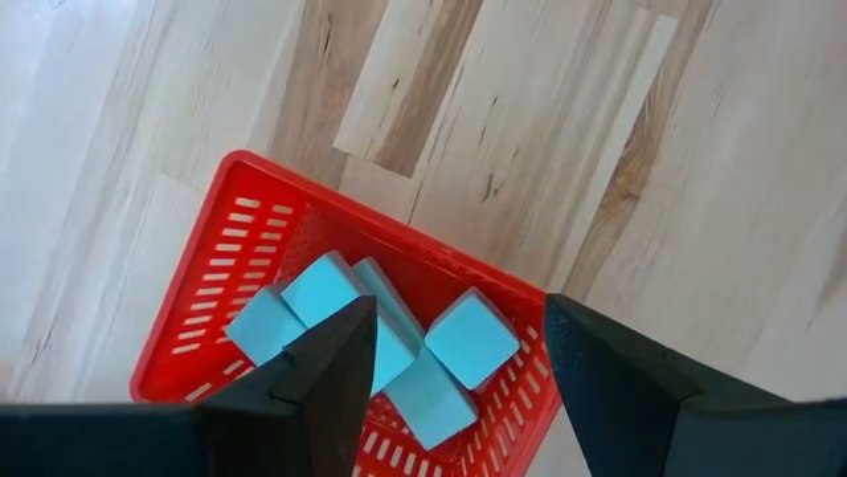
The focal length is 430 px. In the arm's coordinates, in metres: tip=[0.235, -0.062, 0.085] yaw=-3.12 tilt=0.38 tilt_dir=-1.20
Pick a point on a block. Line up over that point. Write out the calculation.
Block: at (471, 338)
Where the gripper would land: (475, 287)
Offset right in the image ≈ -0.001 m
Offset up in the image ≈ -0.021 m
Image right, in the arm's axes = (cos(yaw), sin(yaw)) = (cos(-3.12), sin(-3.12)) = (-1.000, -0.022)
Image up, in the arm's axes = (-sin(yaw), cos(yaw)) = (0.022, -1.000)
Move = offset right · image right + offset up · image up = -0.001 · (-1.000, -0.022) + (-0.021) · (0.022, -1.000) = (0.001, 0.021) m
Goal = tip + move = (0.235, -0.062) + (0.001, 0.021) = (0.236, -0.041) m
Distance to move = √(0.001² + 0.021²) = 0.021 m
Lined up before the move (within 0.02 m)? 0.021 ≥ 0.02, so no
